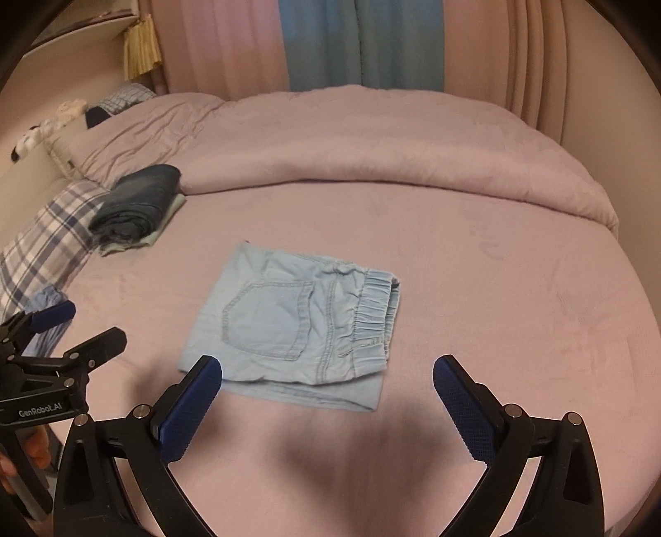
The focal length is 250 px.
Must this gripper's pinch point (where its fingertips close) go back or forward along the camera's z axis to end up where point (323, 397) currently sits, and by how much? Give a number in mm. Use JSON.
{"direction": "forward", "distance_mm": 100}

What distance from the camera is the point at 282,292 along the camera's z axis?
30.3cm

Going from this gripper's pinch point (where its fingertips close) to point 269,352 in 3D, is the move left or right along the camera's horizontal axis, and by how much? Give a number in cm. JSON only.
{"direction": "left", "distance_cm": 6.4}

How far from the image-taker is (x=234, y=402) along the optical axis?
0.23m

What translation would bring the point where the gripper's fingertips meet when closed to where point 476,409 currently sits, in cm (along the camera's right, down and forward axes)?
(5.0, 0.9, -6.0)

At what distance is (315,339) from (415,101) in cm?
92.5

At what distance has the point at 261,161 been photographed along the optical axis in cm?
49.9

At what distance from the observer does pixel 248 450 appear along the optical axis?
0.20 metres

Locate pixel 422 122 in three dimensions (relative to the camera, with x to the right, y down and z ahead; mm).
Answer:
(260, -441, 583)

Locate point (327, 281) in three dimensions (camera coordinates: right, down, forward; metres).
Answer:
(-0.002, 0.002, 0.293)

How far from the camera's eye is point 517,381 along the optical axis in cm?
20.6

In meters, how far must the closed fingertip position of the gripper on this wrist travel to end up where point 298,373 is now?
0.10

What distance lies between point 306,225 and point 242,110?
31.73 inches

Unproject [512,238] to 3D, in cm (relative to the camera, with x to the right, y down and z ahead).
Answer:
(31.4, -6.9, 35.1)

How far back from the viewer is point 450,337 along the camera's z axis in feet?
0.85

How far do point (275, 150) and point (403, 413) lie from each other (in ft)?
1.73

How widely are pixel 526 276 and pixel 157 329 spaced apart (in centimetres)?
55.0

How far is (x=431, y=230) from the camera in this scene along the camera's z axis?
38.2cm

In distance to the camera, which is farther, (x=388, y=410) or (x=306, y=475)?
(x=388, y=410)

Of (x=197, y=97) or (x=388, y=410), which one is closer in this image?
(x=388, y=410)

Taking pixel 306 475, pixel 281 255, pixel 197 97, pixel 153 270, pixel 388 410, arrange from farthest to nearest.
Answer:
pixel 197 97, pixel 153 270, pixel 281 255, pixel 388 410, pixel 306 475

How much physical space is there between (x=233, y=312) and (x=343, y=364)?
0.510 feet

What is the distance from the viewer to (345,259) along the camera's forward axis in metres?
0.36

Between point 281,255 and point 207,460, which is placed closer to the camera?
point 207,460

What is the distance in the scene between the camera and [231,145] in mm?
582

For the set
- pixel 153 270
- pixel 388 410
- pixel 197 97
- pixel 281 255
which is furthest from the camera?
pixel 197 97

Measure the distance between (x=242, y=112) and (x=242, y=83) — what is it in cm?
38.0
